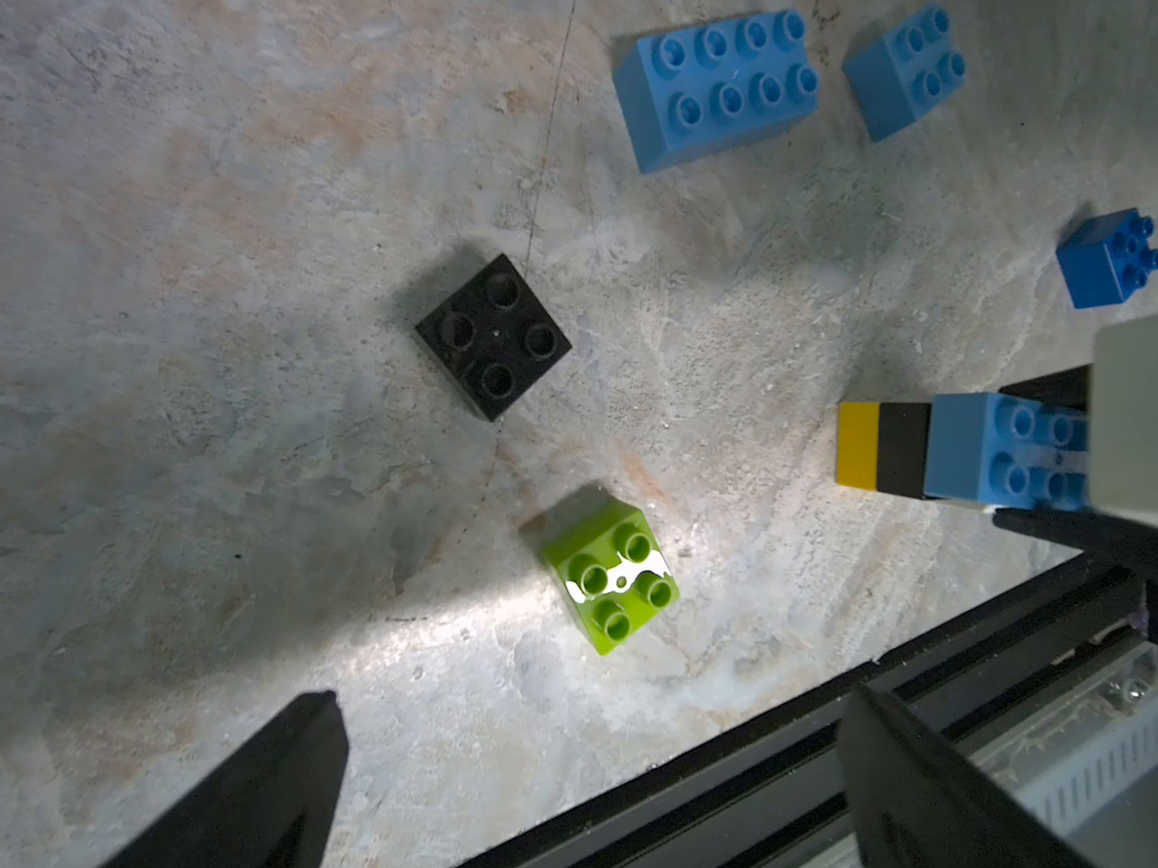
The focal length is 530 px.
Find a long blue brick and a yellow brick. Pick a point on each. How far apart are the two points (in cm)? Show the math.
Long blue brick: pixel (716, 87), depth ≈ 16.5 cm
Yellow brick: pixel (857, 414), depth ≈ 20.6 cm
Offset across the image ≈ 11.6 cm
Depth offset = 20.6 - 16.5 = 4.1 cm
Straight-line distance = √(offset across the image² + depth offset²) = √(11.6² + 4.1²) = 12.3 cm
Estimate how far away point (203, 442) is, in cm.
13.8
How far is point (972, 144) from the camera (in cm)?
23.7
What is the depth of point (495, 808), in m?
0.170
